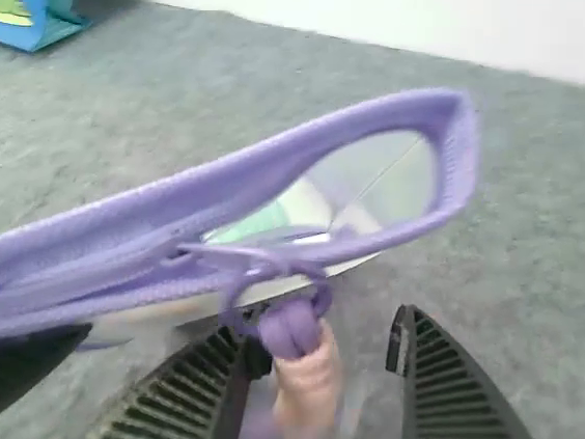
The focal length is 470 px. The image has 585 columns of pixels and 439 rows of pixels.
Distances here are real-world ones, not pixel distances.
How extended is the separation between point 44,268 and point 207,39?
17.97 inches

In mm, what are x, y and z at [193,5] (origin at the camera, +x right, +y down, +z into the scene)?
(-114, -246, 550)

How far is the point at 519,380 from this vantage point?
0.824 ft

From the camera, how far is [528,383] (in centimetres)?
24.9

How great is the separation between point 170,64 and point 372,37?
0.682ft

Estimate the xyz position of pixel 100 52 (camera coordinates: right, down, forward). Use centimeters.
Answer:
(-19.7, -17.1, 49.3)

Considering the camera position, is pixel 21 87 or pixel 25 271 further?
pixel 21 87

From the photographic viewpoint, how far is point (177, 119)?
41.6 centimetres

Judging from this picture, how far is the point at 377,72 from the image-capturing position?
455 millimetres

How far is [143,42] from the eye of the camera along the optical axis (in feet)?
1.658

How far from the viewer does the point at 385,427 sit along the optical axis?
238mm

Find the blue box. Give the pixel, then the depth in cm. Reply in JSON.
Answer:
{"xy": [21, 2], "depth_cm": 48.3}

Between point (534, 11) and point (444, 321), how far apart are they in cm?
30.6

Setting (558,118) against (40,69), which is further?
(40,69)

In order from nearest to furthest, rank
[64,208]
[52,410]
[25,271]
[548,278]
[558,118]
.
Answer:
[25,271], [52,410], [548,278], [64,208], [558,118]

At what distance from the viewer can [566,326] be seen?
0.886ft

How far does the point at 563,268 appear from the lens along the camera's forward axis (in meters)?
0.297

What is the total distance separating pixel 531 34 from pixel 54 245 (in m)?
0.458
